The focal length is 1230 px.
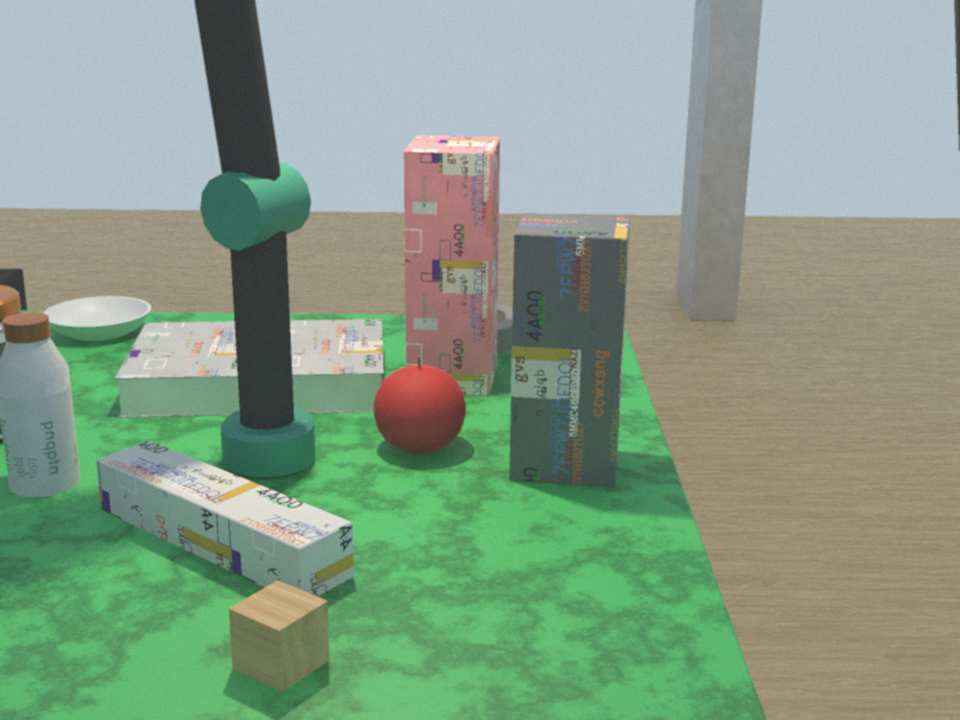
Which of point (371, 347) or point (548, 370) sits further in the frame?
point (371, 347)

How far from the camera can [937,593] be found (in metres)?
2.341

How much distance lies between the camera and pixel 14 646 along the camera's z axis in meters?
0.683

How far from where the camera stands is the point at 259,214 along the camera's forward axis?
821mm

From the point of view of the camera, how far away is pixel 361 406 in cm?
101.7

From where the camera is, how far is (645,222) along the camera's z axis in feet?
17.348

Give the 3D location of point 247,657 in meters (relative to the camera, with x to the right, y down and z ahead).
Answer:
(-0.124, 0.159, 0.655)

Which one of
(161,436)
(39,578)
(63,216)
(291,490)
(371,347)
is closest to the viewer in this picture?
(39,578)

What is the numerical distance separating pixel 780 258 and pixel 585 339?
4.044 metres

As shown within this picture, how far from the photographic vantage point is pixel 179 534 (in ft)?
2.589

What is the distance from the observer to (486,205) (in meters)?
1.001

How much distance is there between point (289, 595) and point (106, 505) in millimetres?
229

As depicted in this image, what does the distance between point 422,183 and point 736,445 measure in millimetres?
2144

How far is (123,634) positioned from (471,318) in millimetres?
435

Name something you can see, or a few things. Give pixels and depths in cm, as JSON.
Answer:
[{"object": "bottle", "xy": [36, 410], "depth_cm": 84.1}, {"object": "box", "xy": [226, 518], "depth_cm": 75.2}]

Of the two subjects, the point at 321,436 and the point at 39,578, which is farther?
the point at 321,436

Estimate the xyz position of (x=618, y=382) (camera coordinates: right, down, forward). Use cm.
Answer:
(9.7, 1.6, 85.8)

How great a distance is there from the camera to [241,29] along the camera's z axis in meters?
0.808
